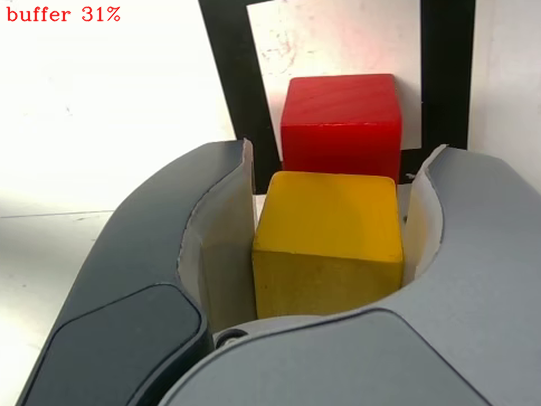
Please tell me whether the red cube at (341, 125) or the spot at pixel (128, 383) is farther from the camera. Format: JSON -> {"estimate": "red cube at (341, 125)"}
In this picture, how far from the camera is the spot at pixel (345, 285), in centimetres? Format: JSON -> {"estimate_cm": 11.6}
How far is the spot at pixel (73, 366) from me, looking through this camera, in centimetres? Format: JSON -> {"estimate_cm": 6.4}
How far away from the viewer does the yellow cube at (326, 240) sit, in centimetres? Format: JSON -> {"estimate_cm": 11.8}
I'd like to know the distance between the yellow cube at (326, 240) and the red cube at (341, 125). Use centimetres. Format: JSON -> {"estimate_cm": 4.4}
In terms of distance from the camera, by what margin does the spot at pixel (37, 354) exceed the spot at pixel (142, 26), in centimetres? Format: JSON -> {"estimate_cm": 18.1}
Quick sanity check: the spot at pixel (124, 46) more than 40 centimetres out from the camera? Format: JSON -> {"estimate": false}
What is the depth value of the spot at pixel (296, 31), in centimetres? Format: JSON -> {"estimate_cm": 16.4}
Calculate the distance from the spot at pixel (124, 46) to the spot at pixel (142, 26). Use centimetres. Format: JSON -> {"estimate_cm": 1.2}
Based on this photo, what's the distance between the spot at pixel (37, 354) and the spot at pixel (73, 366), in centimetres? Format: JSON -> {"estimate_cm": 34.5}
